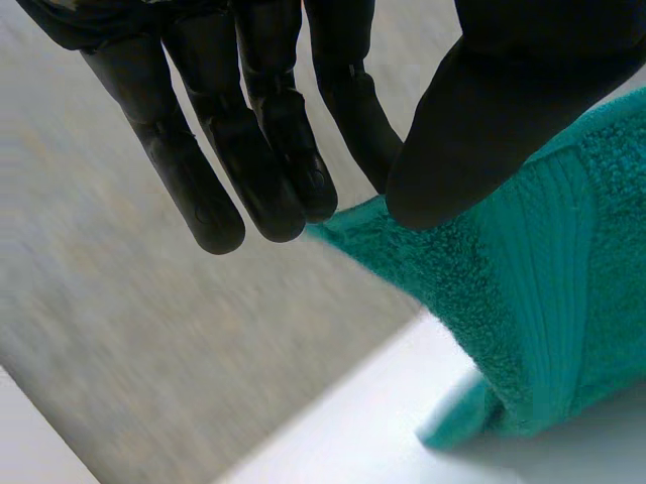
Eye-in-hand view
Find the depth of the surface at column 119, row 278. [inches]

24.1 inches

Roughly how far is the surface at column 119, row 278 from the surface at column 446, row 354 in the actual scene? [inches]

19.6 inches

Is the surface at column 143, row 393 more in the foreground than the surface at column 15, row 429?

no

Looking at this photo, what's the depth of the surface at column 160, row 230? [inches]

24.7 inches

